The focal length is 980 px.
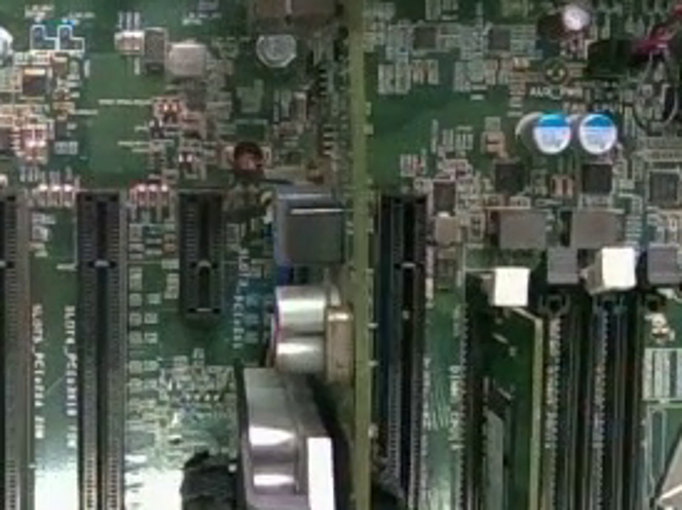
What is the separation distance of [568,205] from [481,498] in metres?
0.065

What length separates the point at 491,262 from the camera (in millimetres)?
211

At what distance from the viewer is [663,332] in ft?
0.717

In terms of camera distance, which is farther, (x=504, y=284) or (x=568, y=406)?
(x=568, y=406)

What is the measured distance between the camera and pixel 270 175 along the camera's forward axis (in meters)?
0.202

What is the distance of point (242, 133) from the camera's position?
201mm

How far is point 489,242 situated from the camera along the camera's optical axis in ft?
0.690

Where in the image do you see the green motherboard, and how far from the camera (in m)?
[113,58], 0.195 m

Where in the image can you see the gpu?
[284, 461]

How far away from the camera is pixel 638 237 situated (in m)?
0.215

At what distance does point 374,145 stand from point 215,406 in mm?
64

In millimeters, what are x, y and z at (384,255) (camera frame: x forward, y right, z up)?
(204, 9, 0)

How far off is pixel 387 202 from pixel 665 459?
0.271ft

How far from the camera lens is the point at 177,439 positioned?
0.205 meters

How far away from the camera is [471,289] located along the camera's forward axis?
0.681 ft

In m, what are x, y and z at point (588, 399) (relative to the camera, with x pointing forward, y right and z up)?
(0.215, 0.051, -0.030)

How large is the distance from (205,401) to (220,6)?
0.082 metres
